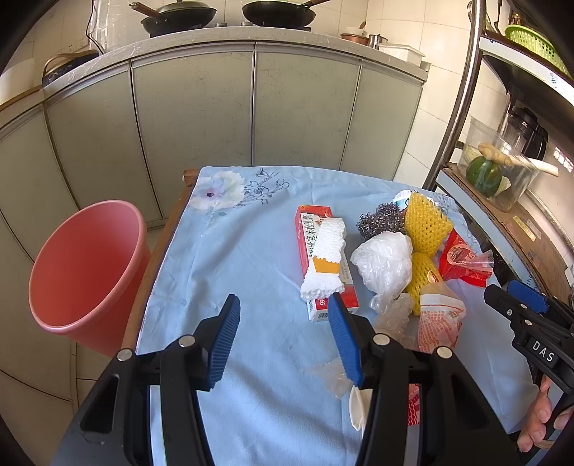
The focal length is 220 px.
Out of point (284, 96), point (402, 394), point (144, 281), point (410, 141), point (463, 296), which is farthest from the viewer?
point (410, 141)

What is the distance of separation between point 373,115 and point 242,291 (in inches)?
35.68

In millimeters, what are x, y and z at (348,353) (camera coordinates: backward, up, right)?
(-79, -45, 26)

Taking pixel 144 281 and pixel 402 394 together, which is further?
pixel 144 281

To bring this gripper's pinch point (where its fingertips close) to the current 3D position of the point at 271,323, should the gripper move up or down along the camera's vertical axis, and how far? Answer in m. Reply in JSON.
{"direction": "down", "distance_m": 0.037}

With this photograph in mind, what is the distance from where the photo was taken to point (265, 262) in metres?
0.235

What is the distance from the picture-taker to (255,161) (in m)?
0.794

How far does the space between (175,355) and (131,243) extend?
33.6cm

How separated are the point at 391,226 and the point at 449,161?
431mm

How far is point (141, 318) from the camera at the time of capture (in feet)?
0.548

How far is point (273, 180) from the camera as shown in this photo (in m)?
0.326

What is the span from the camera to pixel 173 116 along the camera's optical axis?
564 mm

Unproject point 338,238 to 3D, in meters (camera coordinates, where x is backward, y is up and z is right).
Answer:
(-0.206, 0.004, 0.050)

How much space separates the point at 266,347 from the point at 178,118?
718mm

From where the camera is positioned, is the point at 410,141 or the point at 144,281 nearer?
the point at 144,281

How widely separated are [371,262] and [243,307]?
125 millimetres

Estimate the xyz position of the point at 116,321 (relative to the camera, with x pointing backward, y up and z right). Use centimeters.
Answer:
(-18.1, -8.7, -18.9)

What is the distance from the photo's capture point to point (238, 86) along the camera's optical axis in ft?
1.848

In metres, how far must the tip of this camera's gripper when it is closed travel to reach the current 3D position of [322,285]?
0.058

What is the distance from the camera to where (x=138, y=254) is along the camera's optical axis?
208 mm

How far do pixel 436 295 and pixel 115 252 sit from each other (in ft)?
1.541

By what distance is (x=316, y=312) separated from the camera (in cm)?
18.2

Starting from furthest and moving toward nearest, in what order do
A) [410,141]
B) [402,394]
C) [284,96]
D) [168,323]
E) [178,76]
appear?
[410,141] → [284,96] → [178,76] → [168,323] → [402,394]

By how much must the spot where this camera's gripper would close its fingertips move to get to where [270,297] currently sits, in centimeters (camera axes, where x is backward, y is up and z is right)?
(-7.7, -1.7, -1.4)

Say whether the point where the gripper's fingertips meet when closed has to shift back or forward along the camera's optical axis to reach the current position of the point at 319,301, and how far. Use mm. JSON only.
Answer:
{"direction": "forward", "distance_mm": 53}

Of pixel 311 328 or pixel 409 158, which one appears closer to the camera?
pixel 311 328

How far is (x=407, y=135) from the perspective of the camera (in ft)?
2.894
